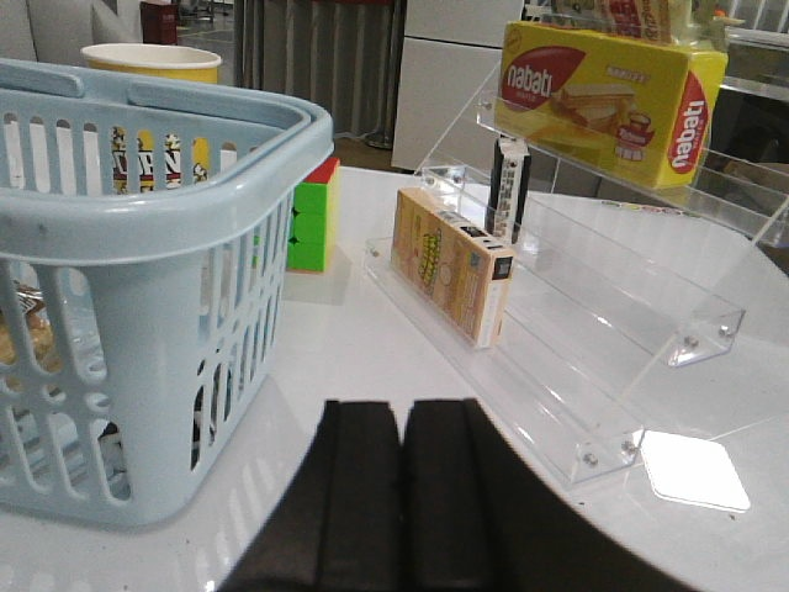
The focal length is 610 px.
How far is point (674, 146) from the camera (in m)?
0.412
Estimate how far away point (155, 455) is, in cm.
27.7
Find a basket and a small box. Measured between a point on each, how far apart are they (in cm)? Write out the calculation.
Basket: at (130, 379), depth ~ 24.7 cm
Small box: at (456, 264), depth ~ 48.4 cm
Gap in the image plane ~ 16.7 cm
Depth gap = 48.4 - 24.7 = 23.7 cm
Straight-line distance = sqrt(gap in the image plane**2 + depth gap**2) = sqrt(16.7**2 + 23.7**2) = 29.0 cm
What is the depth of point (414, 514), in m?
0.083
